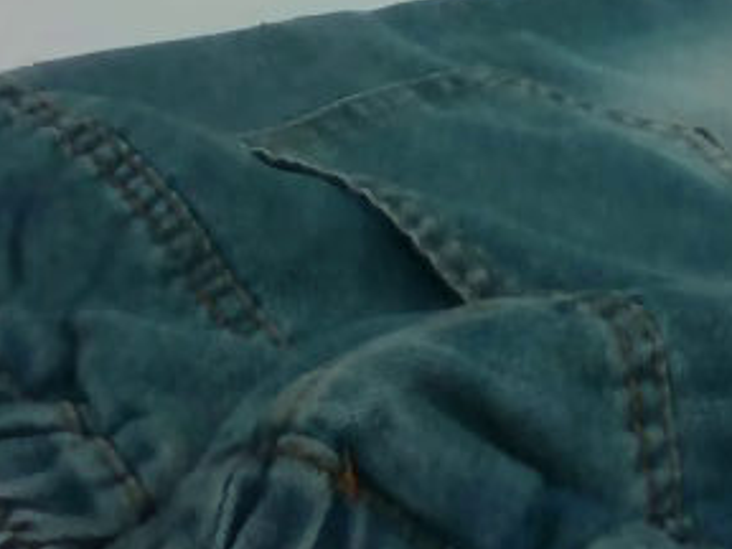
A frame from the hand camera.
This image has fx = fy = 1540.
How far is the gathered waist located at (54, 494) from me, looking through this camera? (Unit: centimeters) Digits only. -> 25.3
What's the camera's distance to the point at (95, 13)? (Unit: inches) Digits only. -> 16.8
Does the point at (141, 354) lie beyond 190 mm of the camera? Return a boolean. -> True
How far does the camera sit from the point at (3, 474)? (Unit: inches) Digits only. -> 10.0
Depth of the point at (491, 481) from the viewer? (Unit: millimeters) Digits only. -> 240
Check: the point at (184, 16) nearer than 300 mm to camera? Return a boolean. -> False
